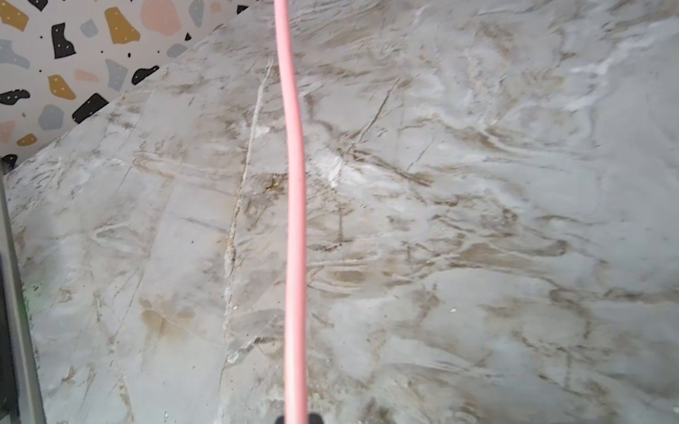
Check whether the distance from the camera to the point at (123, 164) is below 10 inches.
nope
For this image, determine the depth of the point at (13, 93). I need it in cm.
The camera is 48.7 centimeters from the point at (13, 93).
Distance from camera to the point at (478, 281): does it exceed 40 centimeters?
nope
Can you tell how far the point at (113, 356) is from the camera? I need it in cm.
Roughly 27.3 centimeters.
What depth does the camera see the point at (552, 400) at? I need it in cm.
21.3 centimeters, roughly.
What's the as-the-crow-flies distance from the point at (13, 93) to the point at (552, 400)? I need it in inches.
Close to 27.0 inches.
